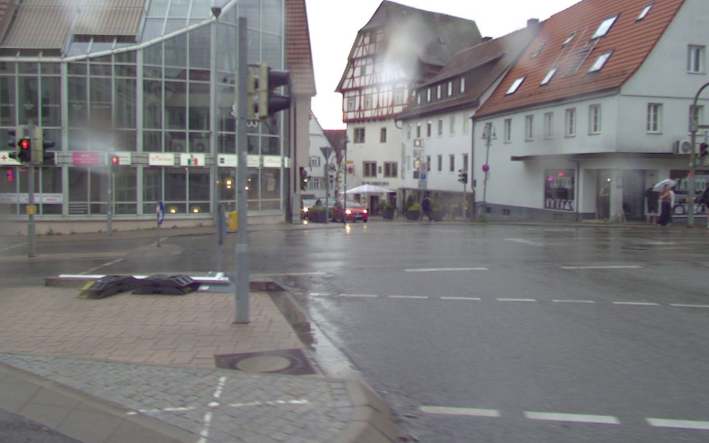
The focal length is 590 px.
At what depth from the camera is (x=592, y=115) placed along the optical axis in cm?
2765

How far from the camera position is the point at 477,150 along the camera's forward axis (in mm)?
37653

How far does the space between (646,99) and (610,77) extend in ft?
5.91

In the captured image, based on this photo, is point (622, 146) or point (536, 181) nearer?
point (622, 146)

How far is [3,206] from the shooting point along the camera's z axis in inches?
833

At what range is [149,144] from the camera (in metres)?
21.9

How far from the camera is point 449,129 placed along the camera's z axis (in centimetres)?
4181

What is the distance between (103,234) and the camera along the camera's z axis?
71.6ft

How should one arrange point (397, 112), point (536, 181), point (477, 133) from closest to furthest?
point (536, 181)
point (477, 133)
point (397, 112)

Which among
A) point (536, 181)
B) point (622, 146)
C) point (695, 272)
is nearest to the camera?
point (695, 272)

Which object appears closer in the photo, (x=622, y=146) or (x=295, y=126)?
(x=622, y=146)

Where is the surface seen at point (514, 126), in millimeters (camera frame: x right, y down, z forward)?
(8975, -5214, 33549)

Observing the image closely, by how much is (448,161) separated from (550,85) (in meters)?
11.2

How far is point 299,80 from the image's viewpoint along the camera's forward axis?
29570mm

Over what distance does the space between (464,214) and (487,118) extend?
5.85 m

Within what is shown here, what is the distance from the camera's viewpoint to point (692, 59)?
1065 inches

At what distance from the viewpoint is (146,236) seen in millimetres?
22008

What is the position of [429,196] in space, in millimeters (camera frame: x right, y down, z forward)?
(4998, -1625, 39872)

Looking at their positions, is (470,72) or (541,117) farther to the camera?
(470,72)

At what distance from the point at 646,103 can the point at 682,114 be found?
196cm

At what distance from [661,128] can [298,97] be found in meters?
16.5

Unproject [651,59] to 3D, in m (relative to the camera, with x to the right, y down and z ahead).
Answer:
(12.93, -6.87, 26.16)

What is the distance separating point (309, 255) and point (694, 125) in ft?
71.8
